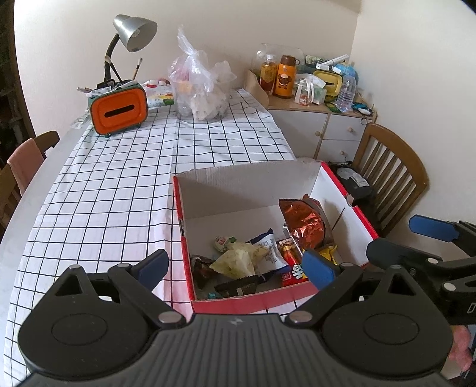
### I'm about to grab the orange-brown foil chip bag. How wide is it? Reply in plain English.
2.3in, roughly.

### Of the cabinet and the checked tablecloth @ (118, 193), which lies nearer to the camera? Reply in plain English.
The checked tablecloth is in front.

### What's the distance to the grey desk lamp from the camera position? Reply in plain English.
I'd say 20.3in.

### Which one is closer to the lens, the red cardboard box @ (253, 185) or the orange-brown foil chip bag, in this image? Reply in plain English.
The nearer one is the orange-brown foil chip bag.

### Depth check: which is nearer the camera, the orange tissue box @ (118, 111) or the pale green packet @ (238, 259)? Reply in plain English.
Closer: the pale green packet

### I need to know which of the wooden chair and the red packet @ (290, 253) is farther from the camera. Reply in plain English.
Farther: the wooden chair

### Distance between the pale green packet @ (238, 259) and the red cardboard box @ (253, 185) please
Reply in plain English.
Roughly 6.1in in a straight line.

